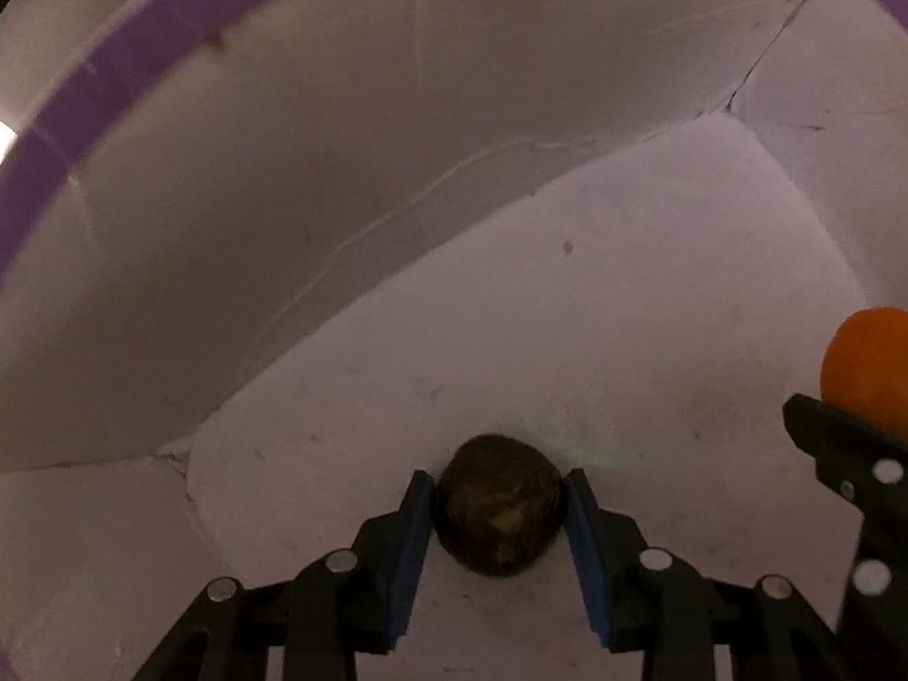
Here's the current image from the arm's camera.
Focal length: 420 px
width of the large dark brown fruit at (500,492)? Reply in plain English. The span of the large dark brown fruit at (500,492) from edge to edge is 0.03 m.
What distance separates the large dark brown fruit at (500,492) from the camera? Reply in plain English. Looking through the camera, the large dark brown fruit at (500,492) is about 0.10 m away.
